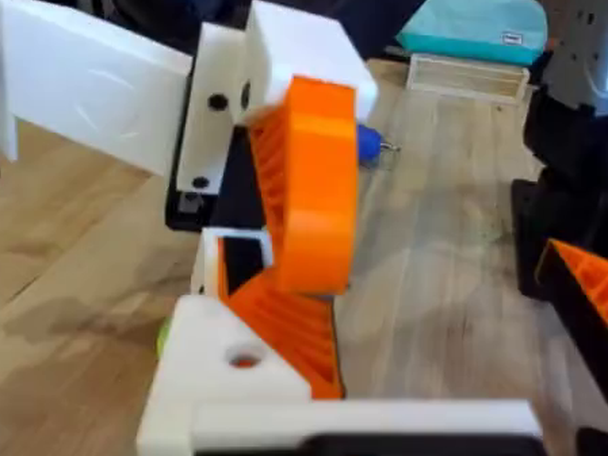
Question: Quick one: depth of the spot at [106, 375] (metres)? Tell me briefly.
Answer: The camera sees the spot at [106, 375] at a depth of 0.326 metres.

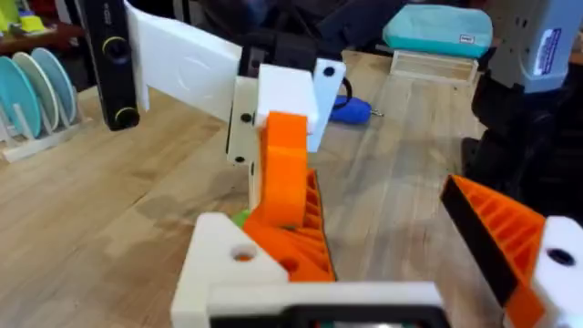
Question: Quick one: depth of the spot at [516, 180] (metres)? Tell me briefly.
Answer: The camera sees the spot at [516, 180] at a depth of 0.413 metres.

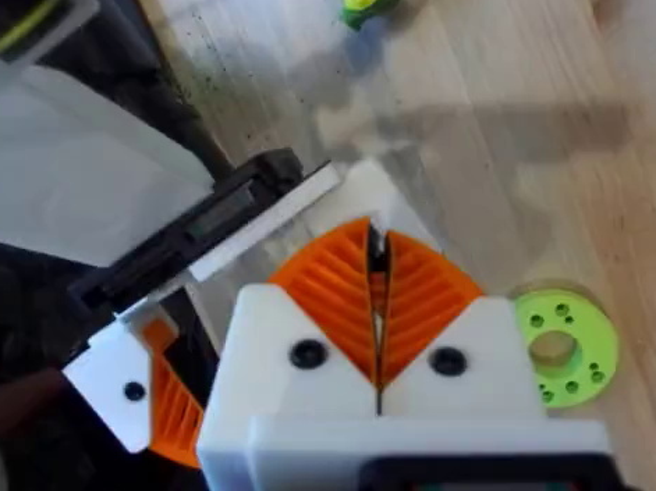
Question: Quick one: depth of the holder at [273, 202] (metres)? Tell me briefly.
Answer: The camera sees the holder at [273, 202] at a depth of 0.201 metres.

